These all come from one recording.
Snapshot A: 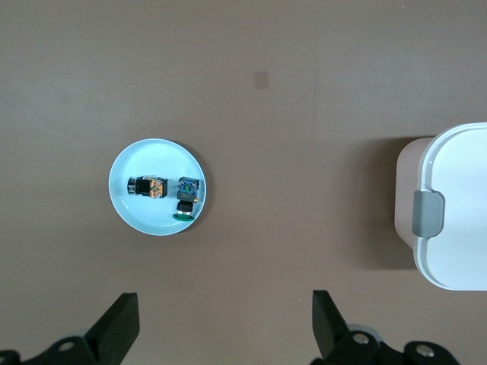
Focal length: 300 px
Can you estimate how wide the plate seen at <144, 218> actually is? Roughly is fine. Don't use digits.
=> nineteen centimetres
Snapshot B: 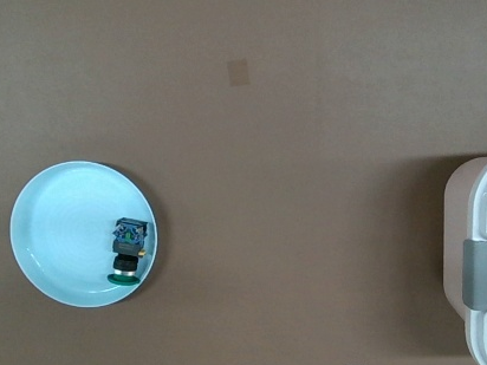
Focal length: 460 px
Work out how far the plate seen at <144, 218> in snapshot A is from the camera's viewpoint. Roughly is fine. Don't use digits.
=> fifty-seven centimetres
